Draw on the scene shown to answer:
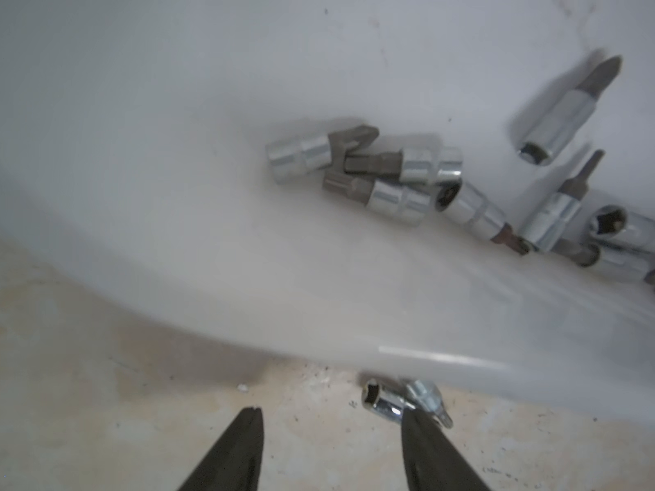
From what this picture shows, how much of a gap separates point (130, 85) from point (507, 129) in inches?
4.50

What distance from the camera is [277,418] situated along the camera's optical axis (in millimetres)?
107

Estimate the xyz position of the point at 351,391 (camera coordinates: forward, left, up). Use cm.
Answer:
(10.8, -0.9, -5.4)

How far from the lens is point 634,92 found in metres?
0.091

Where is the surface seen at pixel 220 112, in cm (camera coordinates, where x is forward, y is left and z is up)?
(8.2, 3.2, 3.7)

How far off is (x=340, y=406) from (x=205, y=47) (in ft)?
0.405

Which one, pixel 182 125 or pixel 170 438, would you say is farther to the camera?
pixel 170 438

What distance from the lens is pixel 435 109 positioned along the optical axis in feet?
0.283

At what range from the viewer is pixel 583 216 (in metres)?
0.099

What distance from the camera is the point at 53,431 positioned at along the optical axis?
0.327 feet

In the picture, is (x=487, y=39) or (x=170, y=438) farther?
(x=170, y=438)

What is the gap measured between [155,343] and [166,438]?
40mm

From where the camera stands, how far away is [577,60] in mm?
87

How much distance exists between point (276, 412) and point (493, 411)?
0.092 m

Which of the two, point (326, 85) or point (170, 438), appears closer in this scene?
point (326, 85)

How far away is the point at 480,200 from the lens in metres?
0.089

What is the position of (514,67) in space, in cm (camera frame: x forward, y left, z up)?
(8.6, -5.6, 5.0)

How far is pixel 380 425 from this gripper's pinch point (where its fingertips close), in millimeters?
36

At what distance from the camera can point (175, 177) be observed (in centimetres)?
8.5

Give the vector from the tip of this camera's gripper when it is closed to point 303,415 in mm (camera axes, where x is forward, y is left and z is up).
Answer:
(15, 7, -11)

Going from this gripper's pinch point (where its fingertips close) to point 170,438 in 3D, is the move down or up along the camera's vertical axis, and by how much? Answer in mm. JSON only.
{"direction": "down", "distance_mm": 18}

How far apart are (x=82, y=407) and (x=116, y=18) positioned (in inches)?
4.79

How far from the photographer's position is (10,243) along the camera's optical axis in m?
0.084

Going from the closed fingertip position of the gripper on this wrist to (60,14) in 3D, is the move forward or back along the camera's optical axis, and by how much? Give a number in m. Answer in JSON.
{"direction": "back", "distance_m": 0.021}

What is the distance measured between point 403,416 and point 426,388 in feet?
0.052
